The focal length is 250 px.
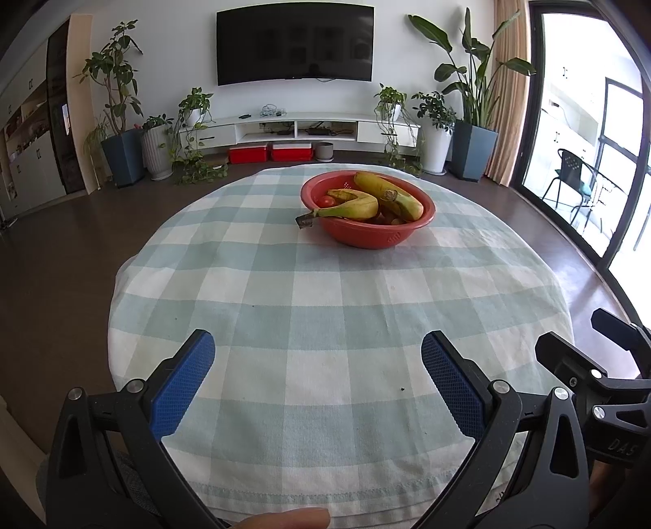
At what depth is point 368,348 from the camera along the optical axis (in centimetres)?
22.3

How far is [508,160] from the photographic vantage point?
184.0 cm

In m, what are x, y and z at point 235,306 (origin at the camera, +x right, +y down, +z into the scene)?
(-0.088, 0.049, 0.257)

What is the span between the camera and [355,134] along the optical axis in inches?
73.46

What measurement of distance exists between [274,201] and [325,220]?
0.529ft

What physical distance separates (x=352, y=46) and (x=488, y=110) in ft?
4.34

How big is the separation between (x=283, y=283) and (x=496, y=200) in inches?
88.00

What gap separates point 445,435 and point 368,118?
217.2 centimetres

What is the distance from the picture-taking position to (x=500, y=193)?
1.90m

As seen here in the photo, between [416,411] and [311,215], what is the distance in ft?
0.76

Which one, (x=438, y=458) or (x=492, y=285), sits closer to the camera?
(x=438, y=458)

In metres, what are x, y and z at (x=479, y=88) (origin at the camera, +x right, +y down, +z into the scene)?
(1.411, -1.503, 1.458)

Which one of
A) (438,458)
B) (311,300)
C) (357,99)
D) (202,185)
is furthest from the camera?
(357,99)

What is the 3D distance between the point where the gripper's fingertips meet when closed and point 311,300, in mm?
140

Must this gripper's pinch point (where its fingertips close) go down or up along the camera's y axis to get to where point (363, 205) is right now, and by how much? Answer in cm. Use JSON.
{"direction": "up", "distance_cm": 10.0}

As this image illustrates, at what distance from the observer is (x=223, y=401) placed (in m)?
0.17

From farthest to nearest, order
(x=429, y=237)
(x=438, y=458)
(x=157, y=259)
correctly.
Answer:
(x=429, y=237), (x=157, y=259), (x=438, y=458)

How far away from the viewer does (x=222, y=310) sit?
252 mm

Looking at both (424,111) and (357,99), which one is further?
(357,99)

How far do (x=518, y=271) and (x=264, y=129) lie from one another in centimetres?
226.8

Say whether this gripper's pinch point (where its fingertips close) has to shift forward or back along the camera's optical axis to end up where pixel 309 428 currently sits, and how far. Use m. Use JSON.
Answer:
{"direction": "forward", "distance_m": 0.032}

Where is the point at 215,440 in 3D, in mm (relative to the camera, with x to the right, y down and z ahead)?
(-79, 139, 146)

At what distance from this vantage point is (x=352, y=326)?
0.24 metres

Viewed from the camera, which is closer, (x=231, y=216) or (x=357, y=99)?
(x=231, y=216)

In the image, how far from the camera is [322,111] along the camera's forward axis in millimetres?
2022

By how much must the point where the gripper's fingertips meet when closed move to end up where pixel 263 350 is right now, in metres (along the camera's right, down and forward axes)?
(-0.050, 0.048, 0.088)

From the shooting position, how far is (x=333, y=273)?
11.99 inches
